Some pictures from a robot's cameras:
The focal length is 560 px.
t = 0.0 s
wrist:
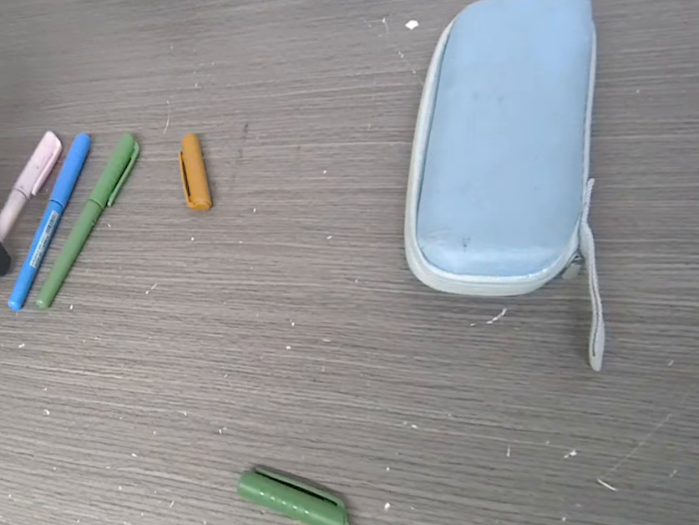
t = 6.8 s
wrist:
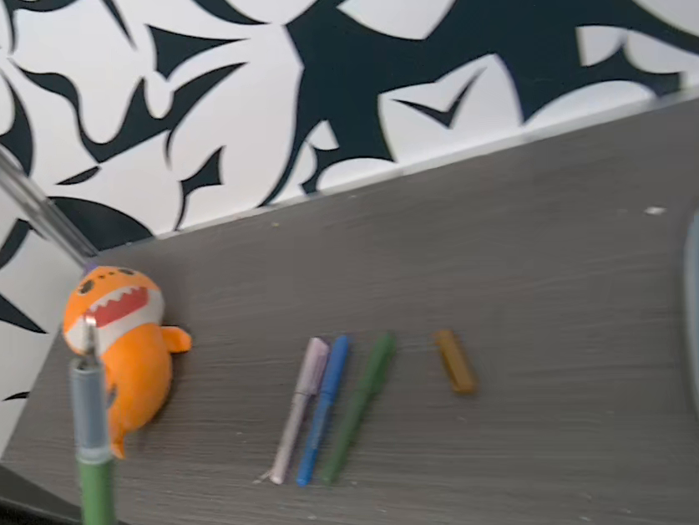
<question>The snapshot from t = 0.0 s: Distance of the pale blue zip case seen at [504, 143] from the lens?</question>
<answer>It's 33.8 cm away.</answer>
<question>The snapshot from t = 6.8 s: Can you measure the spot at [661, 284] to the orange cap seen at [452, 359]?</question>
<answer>About 14.1 cm, straight-line.</answer>
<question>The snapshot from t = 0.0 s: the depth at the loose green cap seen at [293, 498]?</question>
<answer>It's about 27.8 cm away.</answer>
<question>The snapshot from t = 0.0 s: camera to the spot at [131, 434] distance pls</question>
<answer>Somewhere near 30.4 cm.</answer>
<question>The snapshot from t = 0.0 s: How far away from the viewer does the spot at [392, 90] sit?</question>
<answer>Somewhere near 41.8 cm.</answer>
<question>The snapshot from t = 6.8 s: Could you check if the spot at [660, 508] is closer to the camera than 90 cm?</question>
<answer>Yes.</answer>
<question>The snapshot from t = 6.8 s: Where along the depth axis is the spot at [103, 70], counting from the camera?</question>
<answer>The depth is 66.1 cm.</answer>
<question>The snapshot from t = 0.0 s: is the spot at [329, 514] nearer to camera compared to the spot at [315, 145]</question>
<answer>Yes.</answer>
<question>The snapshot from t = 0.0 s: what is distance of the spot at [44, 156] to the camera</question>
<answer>It's 39.7 cm away.</answer>
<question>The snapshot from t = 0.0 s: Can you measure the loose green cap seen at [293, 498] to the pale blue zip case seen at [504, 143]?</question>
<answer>About 20.3 cm.</answer>
